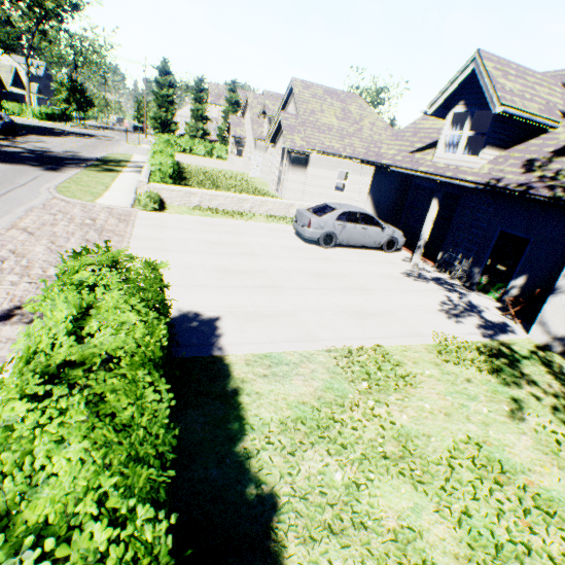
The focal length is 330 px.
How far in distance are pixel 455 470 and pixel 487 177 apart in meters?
8.83

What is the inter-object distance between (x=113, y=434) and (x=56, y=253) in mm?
7954

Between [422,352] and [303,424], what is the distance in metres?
3.63

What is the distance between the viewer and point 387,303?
29.7 ft

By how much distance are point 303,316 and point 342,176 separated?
110 feet

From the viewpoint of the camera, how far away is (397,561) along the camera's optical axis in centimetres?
307

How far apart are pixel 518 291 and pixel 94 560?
1192 cm

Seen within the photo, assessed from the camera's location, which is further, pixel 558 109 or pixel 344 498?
pixel 558 109

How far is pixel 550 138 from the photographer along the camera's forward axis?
9.76m

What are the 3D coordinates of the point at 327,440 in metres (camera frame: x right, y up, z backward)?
(0.61, -2.12, -4.30)

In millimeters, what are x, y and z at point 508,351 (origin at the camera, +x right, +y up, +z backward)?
(5376, -1641, -7612)

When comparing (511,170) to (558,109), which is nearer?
(511,170)

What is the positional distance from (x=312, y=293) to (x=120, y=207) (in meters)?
9.12

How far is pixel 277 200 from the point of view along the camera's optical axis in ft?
56.4

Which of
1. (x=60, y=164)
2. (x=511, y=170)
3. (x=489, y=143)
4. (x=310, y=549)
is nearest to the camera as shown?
(x=310, y=549)

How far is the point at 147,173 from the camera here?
1787cm

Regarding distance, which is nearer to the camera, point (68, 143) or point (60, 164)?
point (60, 164)

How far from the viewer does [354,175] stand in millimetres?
23335

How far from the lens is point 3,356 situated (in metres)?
4.81

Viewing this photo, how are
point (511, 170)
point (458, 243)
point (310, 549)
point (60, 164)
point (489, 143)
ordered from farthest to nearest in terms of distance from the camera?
point (60, 164), point (458, 243), point (489, 143), point (511, 170), point (310, 549)

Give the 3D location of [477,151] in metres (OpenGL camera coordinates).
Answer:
(6.42, 4.29, -10.84)

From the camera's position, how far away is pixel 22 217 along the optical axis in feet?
34.4

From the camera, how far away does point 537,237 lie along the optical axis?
31.5 ft
